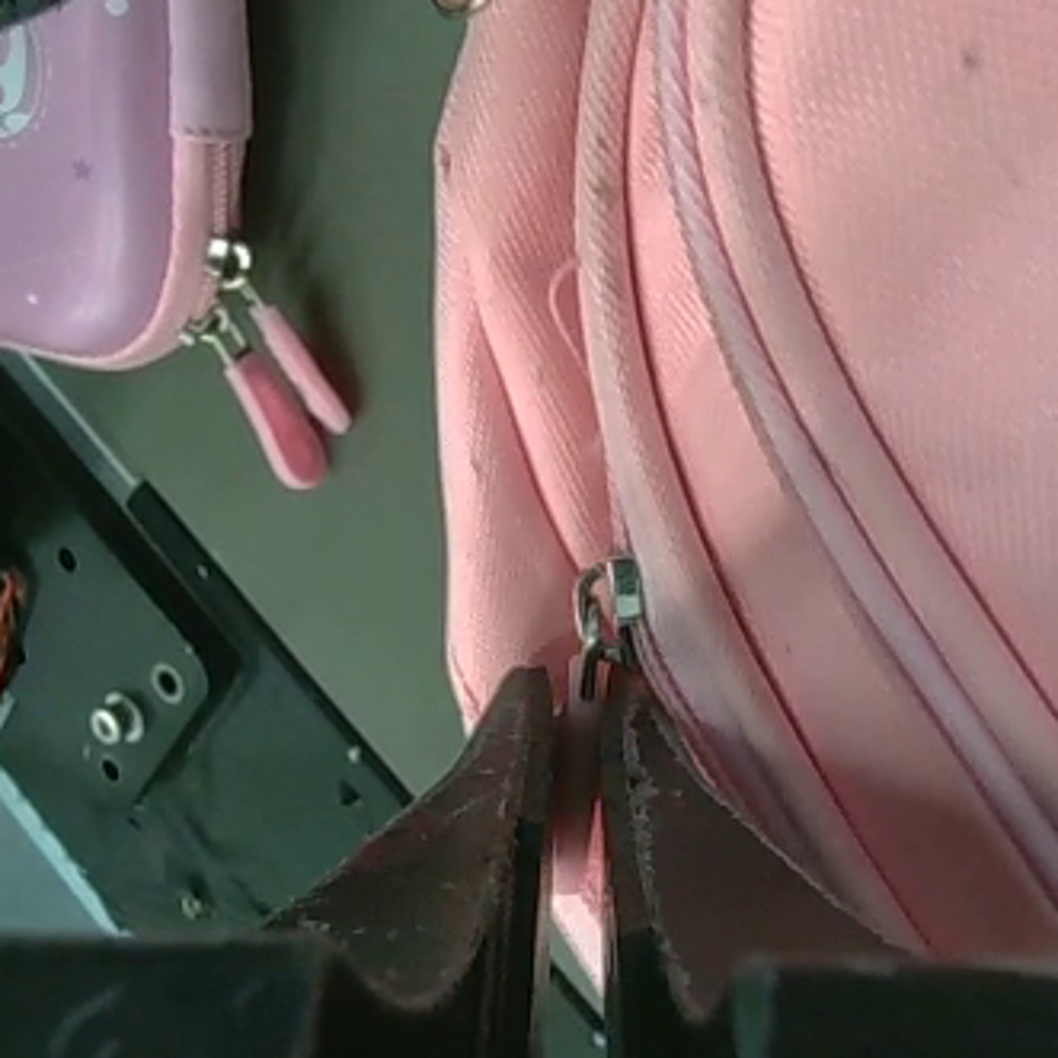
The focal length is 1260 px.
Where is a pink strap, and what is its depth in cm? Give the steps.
Position in the image: (292, 449)
Edges: (246, 355), (312, 486)
Apparent size = √((312 − 246)² + (486 − 355)²) = 147 px
Real size ≈ 3.0 cm
Distance = focal length × real size ÷ apparent size = 1260 × 3.0 ÷ 147 = 25.7 cm
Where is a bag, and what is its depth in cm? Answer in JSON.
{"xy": [36, 183], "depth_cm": 22.6}
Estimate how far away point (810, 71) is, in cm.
10.8
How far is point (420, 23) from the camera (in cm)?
22.3
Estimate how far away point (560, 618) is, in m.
0.144
